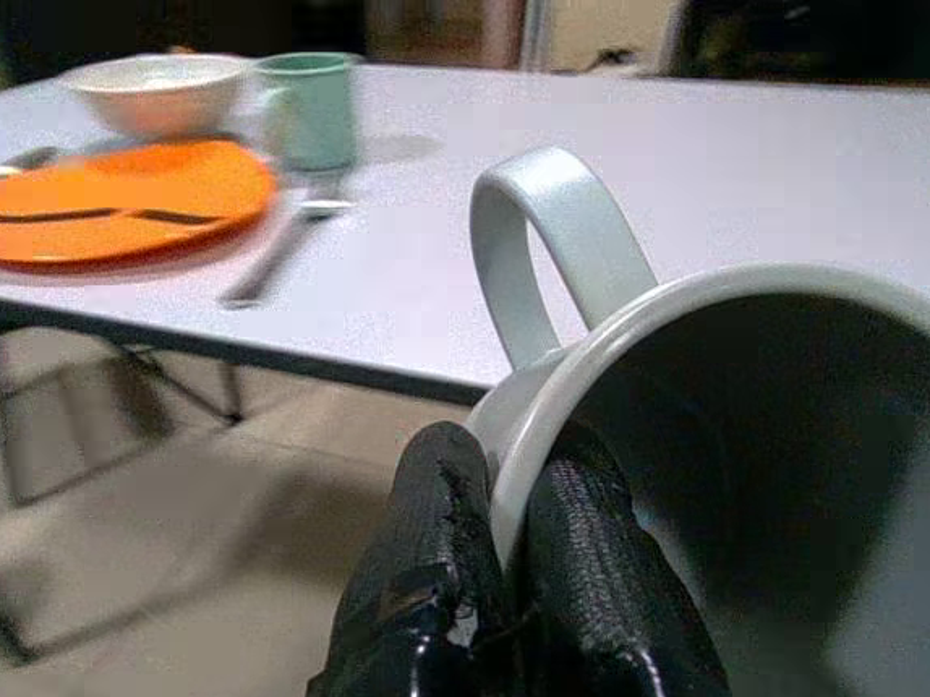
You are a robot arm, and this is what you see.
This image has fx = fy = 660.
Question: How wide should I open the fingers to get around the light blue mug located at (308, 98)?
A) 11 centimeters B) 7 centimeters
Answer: B) 7 centimeters

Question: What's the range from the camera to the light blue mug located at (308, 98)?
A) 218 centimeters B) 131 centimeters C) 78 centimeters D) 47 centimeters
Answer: D) 47 centimeters

